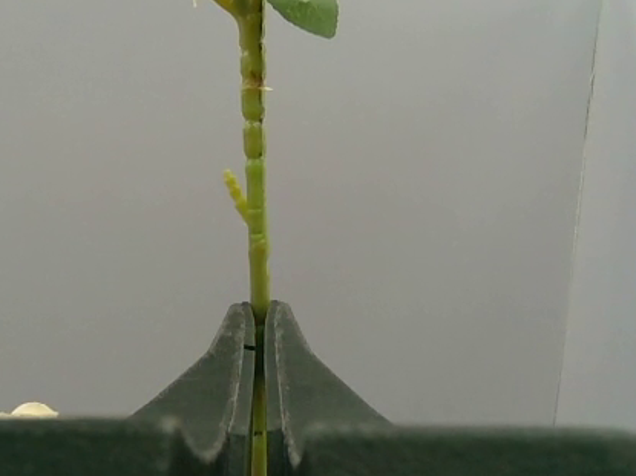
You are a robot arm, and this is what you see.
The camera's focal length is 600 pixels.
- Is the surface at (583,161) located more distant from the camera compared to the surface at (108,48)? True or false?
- true
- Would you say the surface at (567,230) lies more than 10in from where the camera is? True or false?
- true
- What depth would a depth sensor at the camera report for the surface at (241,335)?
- Roughly 4.6in.
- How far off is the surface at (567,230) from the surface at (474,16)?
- They're about 9.5in apart.
